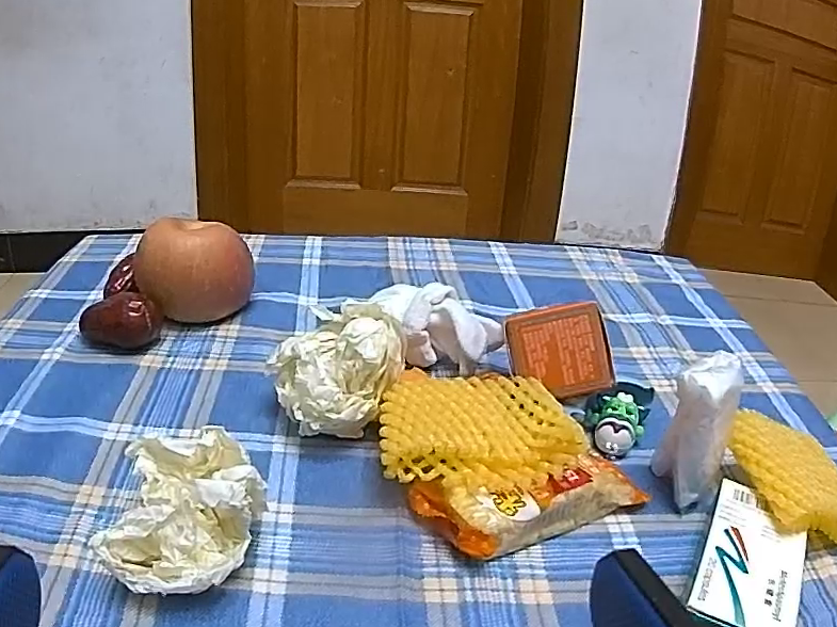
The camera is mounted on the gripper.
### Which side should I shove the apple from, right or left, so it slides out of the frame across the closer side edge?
Right.

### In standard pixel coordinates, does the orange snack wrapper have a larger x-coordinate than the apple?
Yes.

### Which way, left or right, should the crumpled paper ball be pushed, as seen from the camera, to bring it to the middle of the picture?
Right.

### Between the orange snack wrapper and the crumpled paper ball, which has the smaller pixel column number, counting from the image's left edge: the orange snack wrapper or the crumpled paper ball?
The crumpled paper ball.

